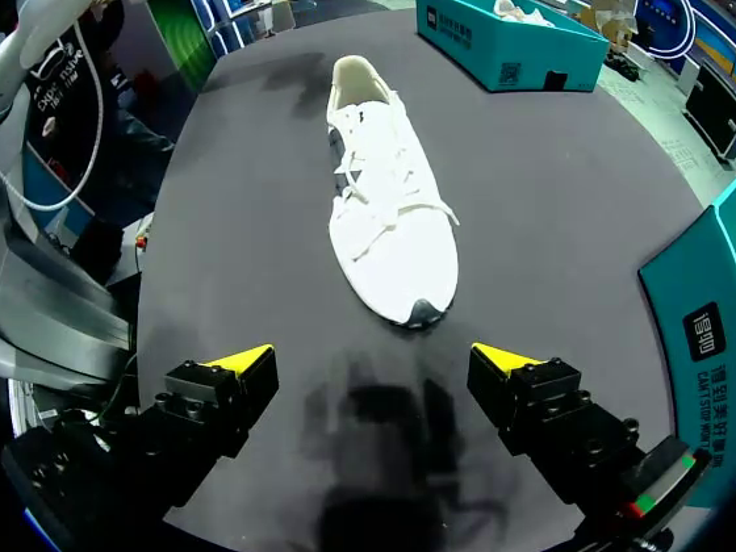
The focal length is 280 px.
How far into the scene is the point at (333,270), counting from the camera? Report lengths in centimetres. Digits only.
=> 27.4
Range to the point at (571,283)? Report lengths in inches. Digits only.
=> 9.1
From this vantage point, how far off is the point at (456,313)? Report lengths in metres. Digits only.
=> 0.241
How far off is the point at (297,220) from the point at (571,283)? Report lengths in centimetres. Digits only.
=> 30.6
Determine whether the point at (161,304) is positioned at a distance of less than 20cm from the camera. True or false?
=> False
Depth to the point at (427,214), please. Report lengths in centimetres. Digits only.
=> 21.0
